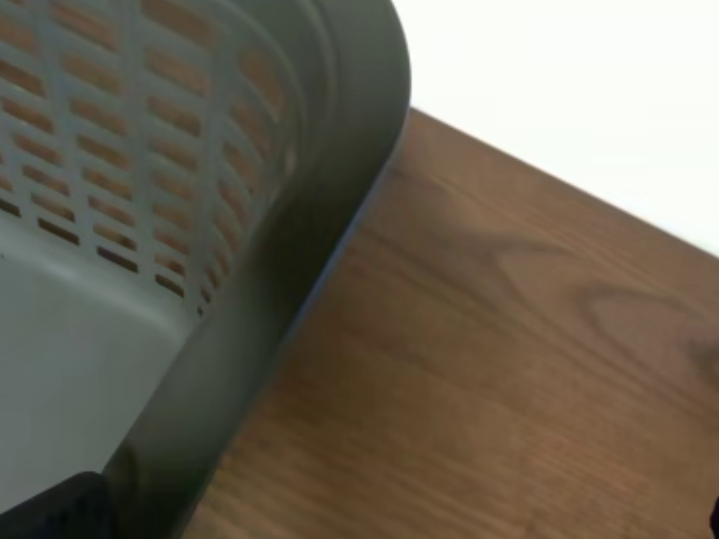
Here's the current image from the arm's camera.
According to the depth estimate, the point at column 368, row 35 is 166 mm from the camera.
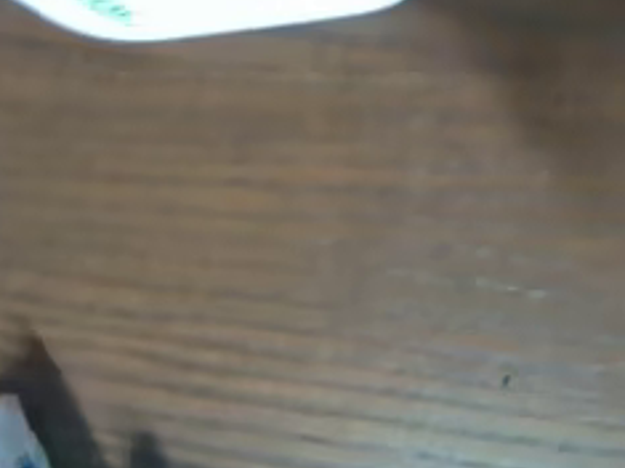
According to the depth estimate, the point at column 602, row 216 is 186 mm from the camera.
